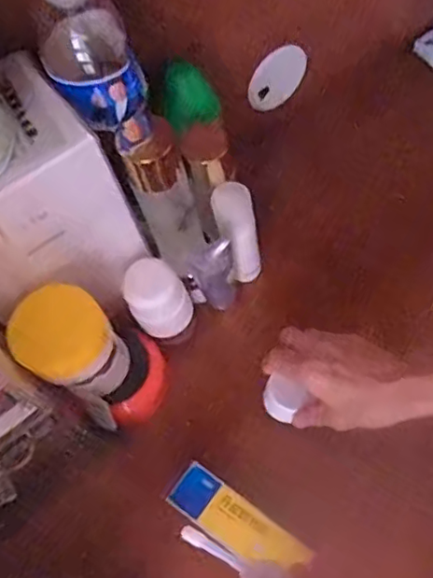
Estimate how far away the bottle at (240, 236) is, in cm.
54.8
